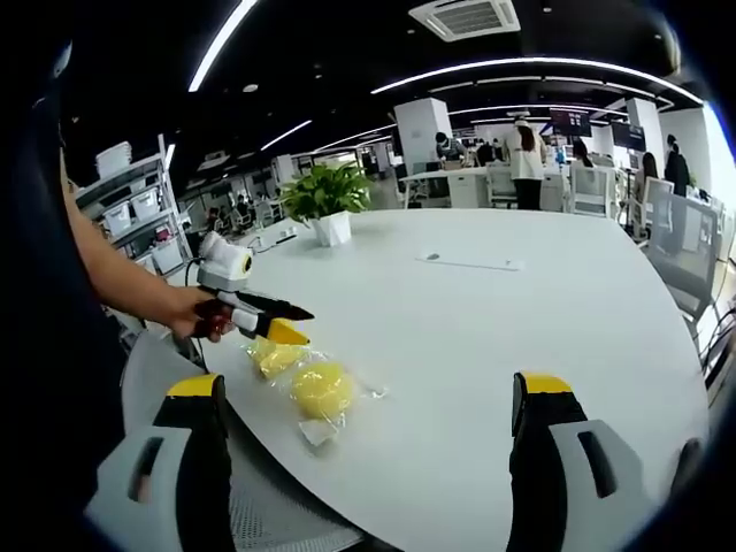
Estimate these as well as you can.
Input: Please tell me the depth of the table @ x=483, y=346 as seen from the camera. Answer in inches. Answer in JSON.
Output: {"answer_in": 13.0}
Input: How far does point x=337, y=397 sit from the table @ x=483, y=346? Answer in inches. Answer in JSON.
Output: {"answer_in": 8.9}
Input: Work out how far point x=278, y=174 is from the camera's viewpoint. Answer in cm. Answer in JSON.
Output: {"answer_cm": 528.3}
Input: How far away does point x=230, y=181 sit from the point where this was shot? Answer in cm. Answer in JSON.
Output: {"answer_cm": 501.5}
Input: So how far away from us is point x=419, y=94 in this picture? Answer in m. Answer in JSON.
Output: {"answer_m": 4.385}
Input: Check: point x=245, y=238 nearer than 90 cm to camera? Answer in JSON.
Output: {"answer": false}
